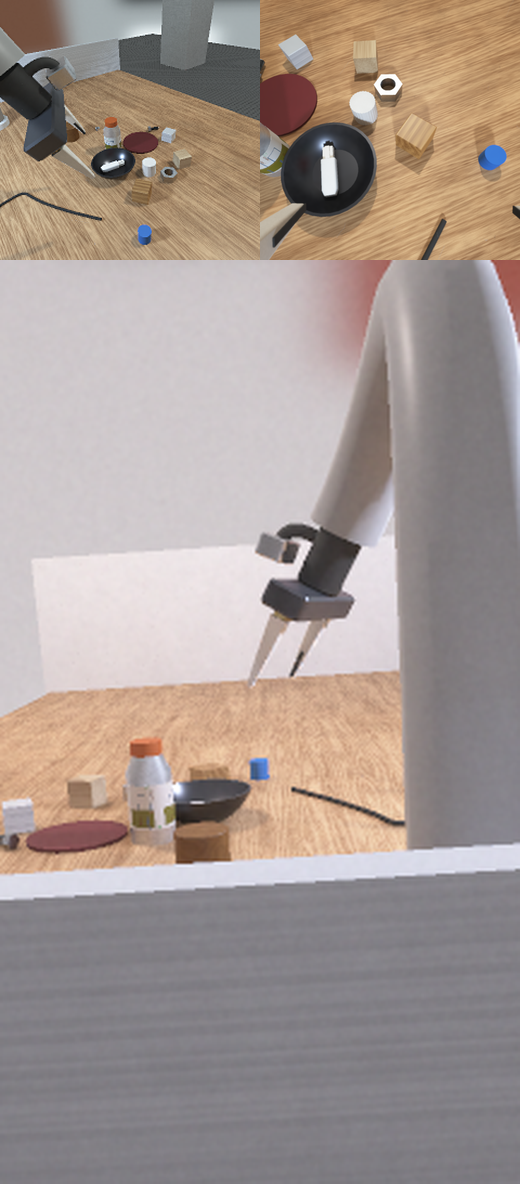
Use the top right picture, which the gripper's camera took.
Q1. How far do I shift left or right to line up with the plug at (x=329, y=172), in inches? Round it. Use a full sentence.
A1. The side offset from the fingertips to the plug at (x=329, y=172) works out to 3 in to the left.

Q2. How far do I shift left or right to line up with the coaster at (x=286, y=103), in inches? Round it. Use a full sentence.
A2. The side offset from the fingertips to the coaster at (x=286, y=103) works out to 6 in to the left.

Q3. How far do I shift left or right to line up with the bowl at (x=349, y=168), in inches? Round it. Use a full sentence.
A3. The side offset from the fingertips to the bowl at (x=349, y=168) works out to 2 in to the left.

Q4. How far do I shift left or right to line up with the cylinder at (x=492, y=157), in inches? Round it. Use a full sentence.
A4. The side offset from the fingertips to the cylinder at (x=492, y=157) works out to 4 in to the right.

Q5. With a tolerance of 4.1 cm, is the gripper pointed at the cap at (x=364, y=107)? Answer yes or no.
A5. No.

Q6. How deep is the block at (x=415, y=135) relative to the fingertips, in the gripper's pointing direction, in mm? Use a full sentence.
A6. In the pointing direction, the distance still to close between the jaws and the block at (x=415, y=135) is 125 mm.

